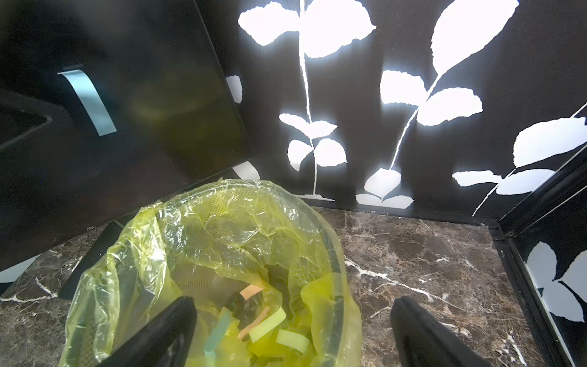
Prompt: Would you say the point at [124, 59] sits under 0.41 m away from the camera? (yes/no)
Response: Yes.

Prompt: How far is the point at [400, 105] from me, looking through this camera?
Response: Approx. 36.3 cm.

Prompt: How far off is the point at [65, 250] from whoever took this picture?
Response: Approx. 54.7 cm.

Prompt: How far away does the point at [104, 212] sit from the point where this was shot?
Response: Approx. 34.3 cm.

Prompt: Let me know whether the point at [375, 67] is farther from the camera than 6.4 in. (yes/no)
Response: Yes.

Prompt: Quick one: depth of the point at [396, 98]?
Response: Approx. 35.7 cm.

